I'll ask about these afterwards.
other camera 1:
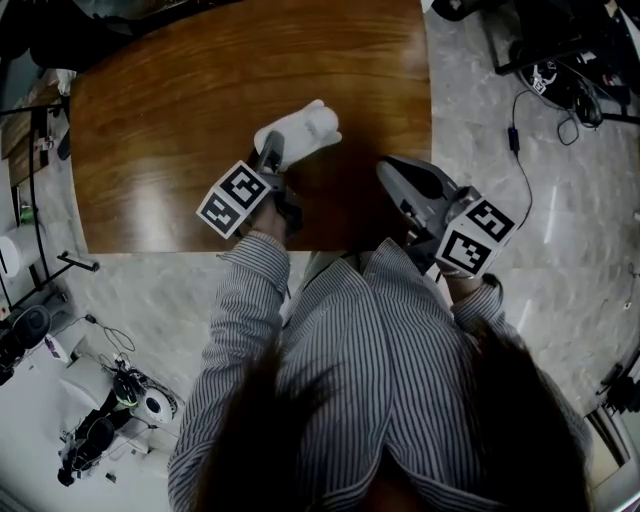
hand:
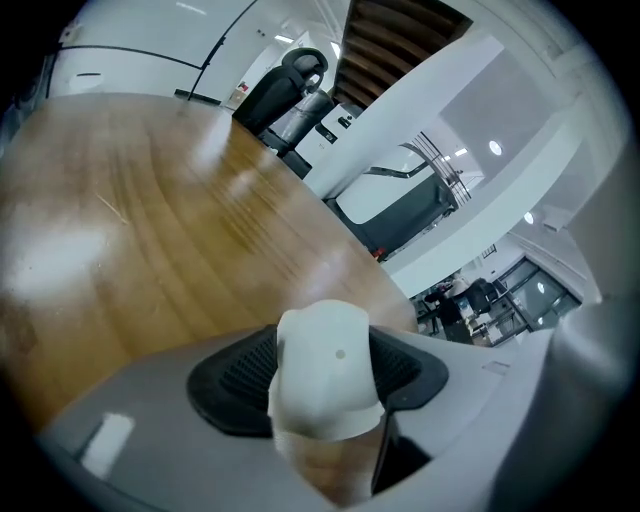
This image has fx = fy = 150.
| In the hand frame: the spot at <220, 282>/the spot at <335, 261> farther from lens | the spot at <335, 261> |
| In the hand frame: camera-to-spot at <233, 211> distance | 0.16 metres |
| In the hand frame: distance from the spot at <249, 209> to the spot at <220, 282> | 0.11 metres |
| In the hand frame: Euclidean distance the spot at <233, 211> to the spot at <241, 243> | 0.05 metres |
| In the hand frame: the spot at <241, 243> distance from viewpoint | 0.15 metres |
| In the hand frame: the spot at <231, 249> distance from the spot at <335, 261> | 0.17 metres |
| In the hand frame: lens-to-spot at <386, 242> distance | 1.15 metres |
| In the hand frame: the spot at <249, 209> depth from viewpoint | 0.19 metres |
